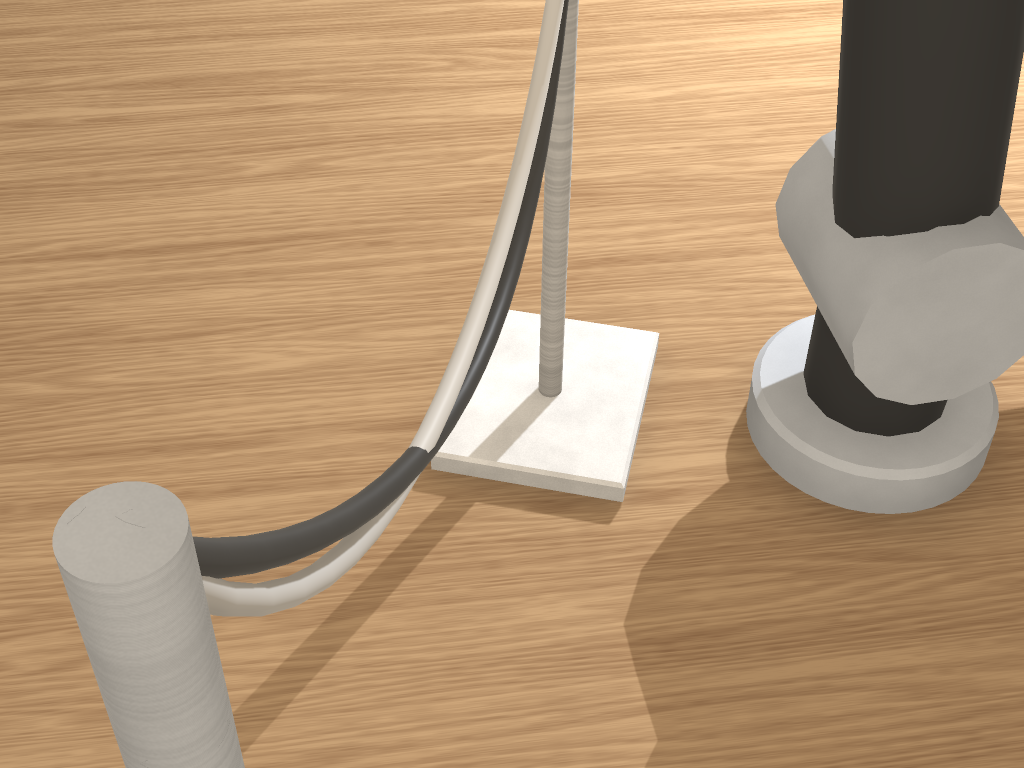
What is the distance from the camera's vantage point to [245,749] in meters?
0.677

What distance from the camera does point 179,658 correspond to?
0.275 metres

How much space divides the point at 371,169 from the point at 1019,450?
0.469 m

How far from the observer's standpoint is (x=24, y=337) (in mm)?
882

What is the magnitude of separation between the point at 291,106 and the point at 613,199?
0.257 meters

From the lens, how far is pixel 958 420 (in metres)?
0.787

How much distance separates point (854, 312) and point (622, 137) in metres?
0.383

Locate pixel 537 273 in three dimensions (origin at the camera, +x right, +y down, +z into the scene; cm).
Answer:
(1.6, -7.1, 92.9)

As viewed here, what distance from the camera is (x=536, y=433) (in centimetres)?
80.6

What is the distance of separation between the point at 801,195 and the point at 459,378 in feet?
0.931

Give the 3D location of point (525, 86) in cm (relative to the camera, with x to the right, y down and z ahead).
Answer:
(1.0, -22.4, 108.7)

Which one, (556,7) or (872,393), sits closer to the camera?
(556,7)

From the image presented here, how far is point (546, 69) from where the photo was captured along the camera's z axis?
627 mm

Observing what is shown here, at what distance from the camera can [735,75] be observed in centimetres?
110.0

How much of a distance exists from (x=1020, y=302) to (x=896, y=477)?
0.380 feet

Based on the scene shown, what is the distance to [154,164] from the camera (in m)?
1.012

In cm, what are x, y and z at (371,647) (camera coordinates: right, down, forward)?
(-7.0, 13.1, 71.9)

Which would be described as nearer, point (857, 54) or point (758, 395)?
point (857, 54)

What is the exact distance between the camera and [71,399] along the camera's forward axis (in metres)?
0.844

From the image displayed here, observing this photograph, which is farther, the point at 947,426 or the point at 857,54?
the point at 947,426

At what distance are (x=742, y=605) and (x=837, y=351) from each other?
14.2 centimetres
